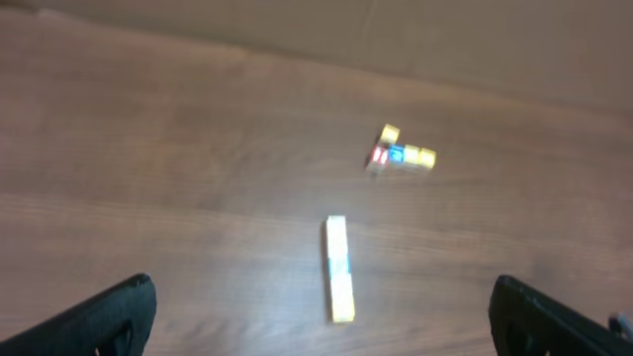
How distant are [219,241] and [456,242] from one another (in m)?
0.41

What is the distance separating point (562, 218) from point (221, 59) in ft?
2.55

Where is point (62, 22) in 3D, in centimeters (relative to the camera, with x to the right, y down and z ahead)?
(-49.7, -30.4, 61.7)

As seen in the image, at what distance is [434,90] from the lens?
74.8cm

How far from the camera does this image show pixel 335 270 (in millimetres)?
485

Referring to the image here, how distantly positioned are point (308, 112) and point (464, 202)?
354 mm

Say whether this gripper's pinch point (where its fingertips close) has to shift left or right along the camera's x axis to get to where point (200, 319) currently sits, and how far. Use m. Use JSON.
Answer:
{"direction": "left", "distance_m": 0.163}

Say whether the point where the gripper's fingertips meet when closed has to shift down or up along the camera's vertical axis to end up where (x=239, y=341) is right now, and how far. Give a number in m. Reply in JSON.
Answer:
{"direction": "down", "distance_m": 0.192}

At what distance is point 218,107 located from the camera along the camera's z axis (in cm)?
60.4

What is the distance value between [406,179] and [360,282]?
221mm

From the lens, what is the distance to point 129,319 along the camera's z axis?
75 millimetres

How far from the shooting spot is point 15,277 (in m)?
0.42

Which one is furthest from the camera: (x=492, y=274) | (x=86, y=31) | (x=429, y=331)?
(x=86, y=31)

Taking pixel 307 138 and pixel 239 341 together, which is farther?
pixel 307 138

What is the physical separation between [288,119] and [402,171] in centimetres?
24.3

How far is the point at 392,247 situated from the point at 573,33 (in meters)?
0.57

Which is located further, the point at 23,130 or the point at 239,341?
the point at 23,130

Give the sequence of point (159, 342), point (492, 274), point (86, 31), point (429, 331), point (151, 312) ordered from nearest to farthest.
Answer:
point (151, 312), point (159, 342), point (429, 331), point (492, 274), point (86, 31)

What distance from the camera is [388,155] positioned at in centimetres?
59.8

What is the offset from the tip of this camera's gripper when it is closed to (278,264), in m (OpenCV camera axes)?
(-0.061, 0.100, 0.404)

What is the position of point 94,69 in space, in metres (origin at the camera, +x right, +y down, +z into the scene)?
(-0.412, -0.201, 0.585)

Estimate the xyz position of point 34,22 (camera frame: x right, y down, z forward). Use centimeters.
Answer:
(-53.8, -29.6, 60.3)

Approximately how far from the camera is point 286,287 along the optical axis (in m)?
0.49

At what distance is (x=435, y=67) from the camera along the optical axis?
71.7 cm

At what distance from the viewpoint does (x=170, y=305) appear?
444 millimetres

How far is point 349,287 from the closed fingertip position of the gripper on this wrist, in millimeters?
408

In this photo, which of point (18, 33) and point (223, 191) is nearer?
point (223, 191)
